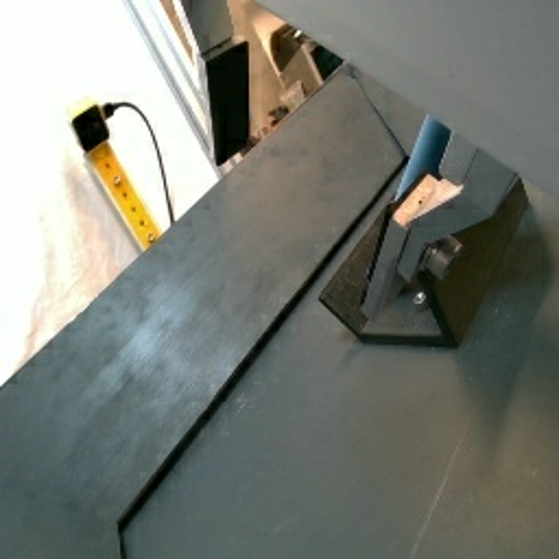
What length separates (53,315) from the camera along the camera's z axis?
473mm

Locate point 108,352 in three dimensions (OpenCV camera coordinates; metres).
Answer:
(-0.191, 0.061, 0.393)

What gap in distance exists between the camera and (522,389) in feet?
0.501

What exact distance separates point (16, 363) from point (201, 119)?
389 millimetres

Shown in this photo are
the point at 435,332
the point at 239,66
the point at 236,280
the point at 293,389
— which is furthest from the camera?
the point at 236,280

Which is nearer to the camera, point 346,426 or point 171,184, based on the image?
point 346,426

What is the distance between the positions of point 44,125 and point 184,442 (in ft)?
1.375

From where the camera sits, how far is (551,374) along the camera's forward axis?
149 millimetres

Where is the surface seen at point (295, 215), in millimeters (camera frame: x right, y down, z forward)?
(32, -69, 475)

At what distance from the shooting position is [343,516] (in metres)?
0.169

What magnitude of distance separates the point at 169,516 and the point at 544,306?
11.07 inches

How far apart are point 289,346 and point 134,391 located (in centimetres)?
17.2

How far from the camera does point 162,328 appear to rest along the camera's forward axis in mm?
402

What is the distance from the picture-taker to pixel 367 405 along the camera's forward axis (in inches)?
8.37

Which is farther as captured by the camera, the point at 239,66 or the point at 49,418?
the point at 49,418

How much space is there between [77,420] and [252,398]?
7.50 inches

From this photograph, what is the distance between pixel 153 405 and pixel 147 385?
21 millimetres

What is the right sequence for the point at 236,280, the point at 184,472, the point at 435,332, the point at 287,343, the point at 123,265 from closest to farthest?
the point at 435,332, the point at 184,472, the point at 287,343, the point at 236,280, the point at 123,265

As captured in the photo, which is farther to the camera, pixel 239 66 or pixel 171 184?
pixel 171 184

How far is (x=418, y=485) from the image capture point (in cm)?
15.4

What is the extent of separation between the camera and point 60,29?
526mm

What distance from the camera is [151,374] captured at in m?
0.375

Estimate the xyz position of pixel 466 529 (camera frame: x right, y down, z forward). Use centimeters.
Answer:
(7.4, 7.1, 13.0)
